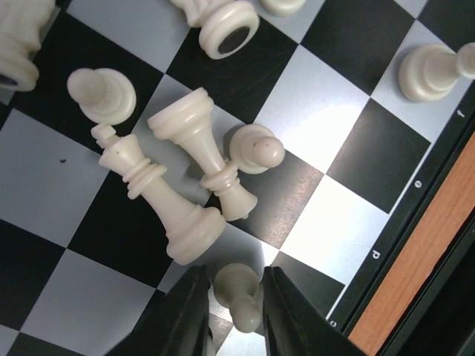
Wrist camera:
Lateral offset, tool tip to the cream-white knight near (22, 16)?
a) 5 cm to the left
b) 5 cm to the right
a
Sideways and up-down adjustment to point the claw at the board near (86, 265)?
a) 5 cm to the right, then 1 cm up
b) 5 cm to the left, then 1 cm up
b
What forward advance puts the fingertips level with the cream-white knight near (22, 16)? Use cm.
1 cm
